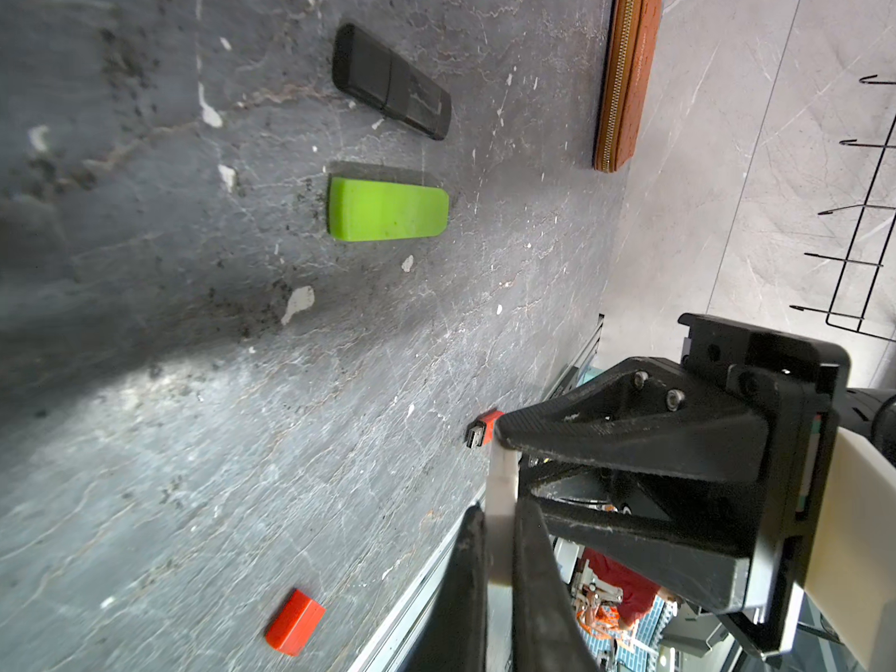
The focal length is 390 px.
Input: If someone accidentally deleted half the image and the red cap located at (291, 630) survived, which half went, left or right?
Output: Right
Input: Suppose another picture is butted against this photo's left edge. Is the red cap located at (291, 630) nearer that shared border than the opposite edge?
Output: Yes
